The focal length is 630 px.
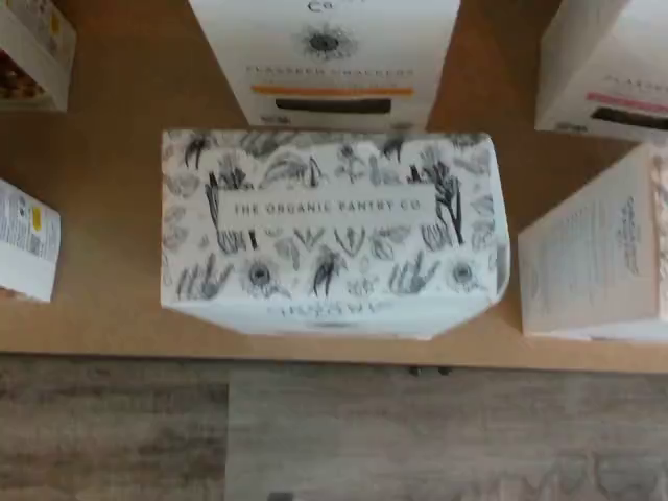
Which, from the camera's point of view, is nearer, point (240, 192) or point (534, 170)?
point (240, 192)

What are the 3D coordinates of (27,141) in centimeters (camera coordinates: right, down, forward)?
(-21.1, -8.1, 42.4)

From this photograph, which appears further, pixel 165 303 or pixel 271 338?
pixel 271 338

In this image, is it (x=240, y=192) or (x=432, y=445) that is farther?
(x=432, y=445)

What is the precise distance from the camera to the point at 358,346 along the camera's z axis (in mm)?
396

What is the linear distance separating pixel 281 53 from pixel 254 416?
0.859 ft

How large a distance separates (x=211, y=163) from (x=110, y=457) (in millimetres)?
313

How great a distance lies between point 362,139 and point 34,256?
24.6 centimetres

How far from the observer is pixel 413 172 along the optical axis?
22.0cm

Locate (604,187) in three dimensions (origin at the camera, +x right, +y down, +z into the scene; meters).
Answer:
(0.111, -0.032, 0.267)

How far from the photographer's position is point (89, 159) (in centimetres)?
42.2

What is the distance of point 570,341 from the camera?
0.39 meters

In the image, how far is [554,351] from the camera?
39.6 cm

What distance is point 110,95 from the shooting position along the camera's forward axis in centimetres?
43.1

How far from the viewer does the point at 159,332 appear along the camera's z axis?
15.79 inches

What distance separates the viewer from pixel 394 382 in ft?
1.52

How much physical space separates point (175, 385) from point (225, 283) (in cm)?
27.1

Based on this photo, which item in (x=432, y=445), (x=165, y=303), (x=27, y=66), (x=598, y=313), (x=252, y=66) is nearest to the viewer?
(x=165, y=303)

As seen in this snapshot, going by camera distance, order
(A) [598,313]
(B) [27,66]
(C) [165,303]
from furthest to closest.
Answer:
1. (B) [27,66]
2. (A) [598,313]
3. (C) [165,303]

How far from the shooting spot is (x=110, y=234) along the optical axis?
0.41 m

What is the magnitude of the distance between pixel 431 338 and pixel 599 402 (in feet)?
0.50

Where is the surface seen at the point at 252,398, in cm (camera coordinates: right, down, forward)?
(-6.7, 10.0, 46.3)

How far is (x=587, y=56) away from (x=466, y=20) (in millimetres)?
143
